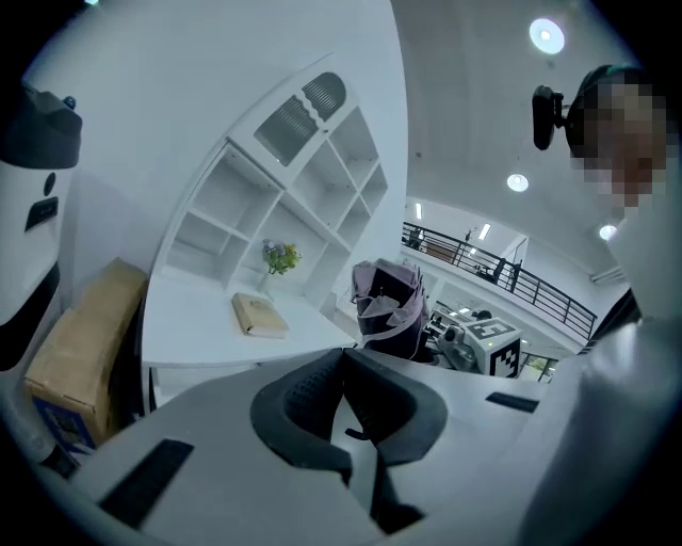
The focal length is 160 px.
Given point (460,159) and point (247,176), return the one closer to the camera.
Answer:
Looks like point (247,176).
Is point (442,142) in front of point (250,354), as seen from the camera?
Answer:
No.
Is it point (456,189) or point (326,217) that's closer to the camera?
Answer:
Point (326,217) is closer to the camera.
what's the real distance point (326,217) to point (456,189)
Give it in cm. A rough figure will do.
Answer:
It's about 558 cm.
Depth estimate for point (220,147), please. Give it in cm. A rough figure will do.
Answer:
It's about 38 cm away.
